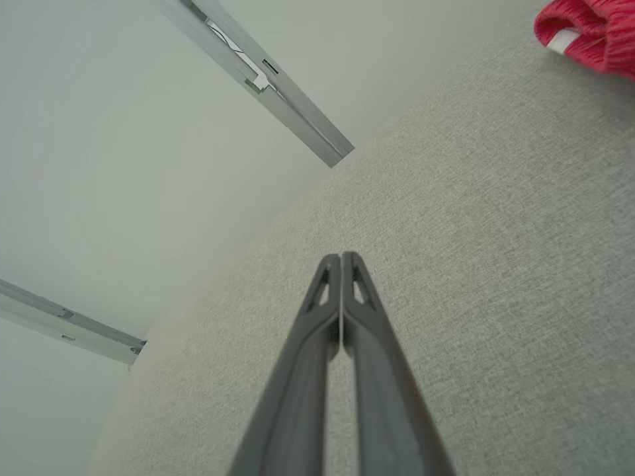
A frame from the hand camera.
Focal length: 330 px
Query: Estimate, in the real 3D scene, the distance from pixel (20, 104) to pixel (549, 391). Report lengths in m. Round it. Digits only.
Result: 0.96
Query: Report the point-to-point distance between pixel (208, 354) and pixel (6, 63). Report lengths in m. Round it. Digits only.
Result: 0.72
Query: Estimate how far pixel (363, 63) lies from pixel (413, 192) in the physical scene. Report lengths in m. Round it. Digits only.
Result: 0.47
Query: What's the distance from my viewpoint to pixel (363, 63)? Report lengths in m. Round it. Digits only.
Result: 0.62
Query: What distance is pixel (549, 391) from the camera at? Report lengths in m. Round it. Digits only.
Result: 0.13
